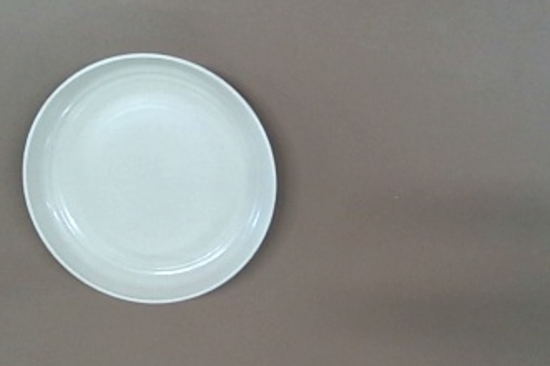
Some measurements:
The beige plate is approximately 20.0cm in width.
The beige plate appears at a camera distance of 52.4cm.
